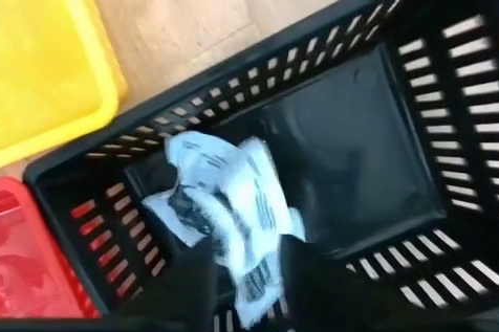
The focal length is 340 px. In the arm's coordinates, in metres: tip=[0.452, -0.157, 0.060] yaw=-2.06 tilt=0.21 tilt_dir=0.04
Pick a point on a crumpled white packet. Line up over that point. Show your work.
Crumpled white packet: pixel (228, 204)
Spot straight below the gripper: (247, 223)
Gap right in the picture ≈ -0.008 m
Gap up in the picture ≈ 0.007 m
Picture right, in the arm's axes = (cos(yaw), sin(yaw)) = (cos(-2.06), sin(-2.06)) = (-0.470, -0.883)
Picture up, in the arm's axes = (-sin(yaw), cos(yaw)) = (0.883, -0.470)
Move = gap right · picture right + gap up · picture up = -0.008 · (-0.470, -0.883) + 0.007 · (0.883, -0.470) = (0.010, 0.004) m
New position = tip + move = (0.452, -0.157) + (0.010, 0.004) = (0.462, -0.153) m
Distance to move = √(0.010² + 0.004²) = 0.011 m
Lined up before moving (within 0.02 m)? 0.011 < 0.02, so yes
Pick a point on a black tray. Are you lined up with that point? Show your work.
Black tray: pixel (421, 157)
Spot straight below the gripper: (247, 223)
Gap right in the picture ≈ 0.075 m
Gap up in the picture ≈ 0.027 m
Picture right, in the arm's axes = (cos(yaw), sin(yaw)) = (cos(-2.06), sin(-2.06)) = (-0.470, -0.883)
Picture up, in the arm's axes = (-sin(yaw), cos(yaw)) = (0.883, -0.470)
Move = gap right · picture right + gap up · picture up = 0.075 · (-0.470, -0.883) + 0.027 · (0.883, -0.470) = (-0.011, -0.079) m
New position = tip + move = (0.452, -0.157) + (-0.011, -0.079) = (0.441, -0.236) m
Distance to move = √((-0.011)² + (-0.079)²) = 0.080 m
Lined up (within 0.02 m)? 0.080 ≥ 0.02, so no
